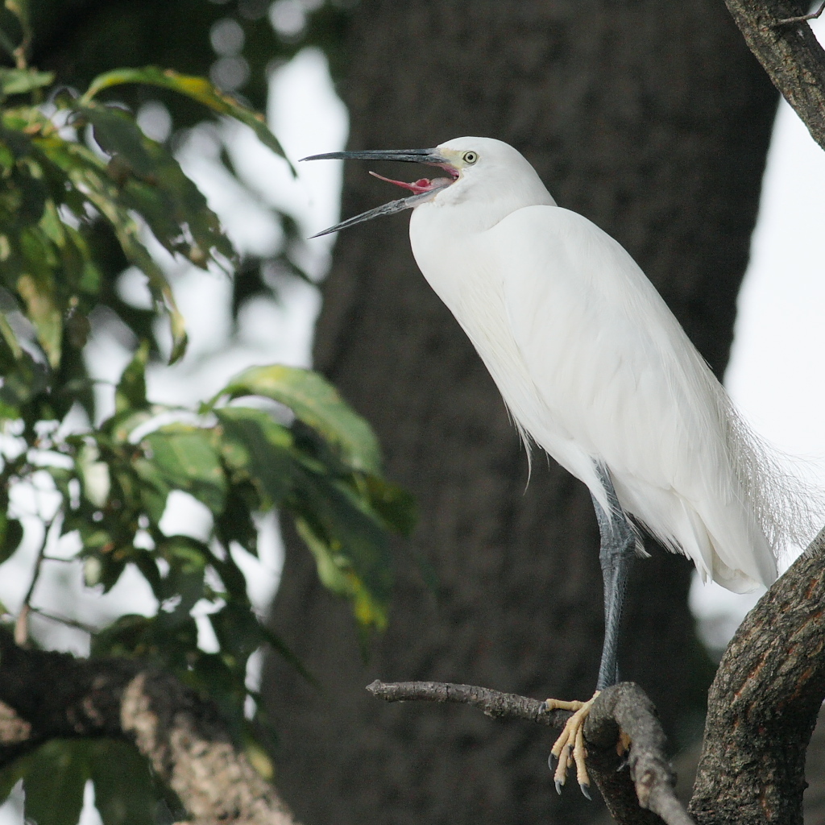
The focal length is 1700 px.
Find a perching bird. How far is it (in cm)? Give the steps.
Location: (590, 379)
Edge pixels: (442, 147), (729, 587)
Size in the image = √((729 - 442)² + (587 - 147)²) = 525 px
True size ≈ 32.7 cm
Depth = focal length × true size / size in the image = 1700 × 32.7 / 525 = 105.9 cm
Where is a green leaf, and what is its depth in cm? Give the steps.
Location: (119, 221)
Edge pixels: (52, 136), (185, 347)
Size in the image = √((185 - 52)² + (347 - 136)²) = 249 px
True size ≈ 14.8 cm
Depth = focal length × true size / size in the image = 1700 × 14.8 / 249 = 101.0 cm
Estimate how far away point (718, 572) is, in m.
1.08
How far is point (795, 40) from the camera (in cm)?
82.2
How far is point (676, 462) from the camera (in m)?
1.05
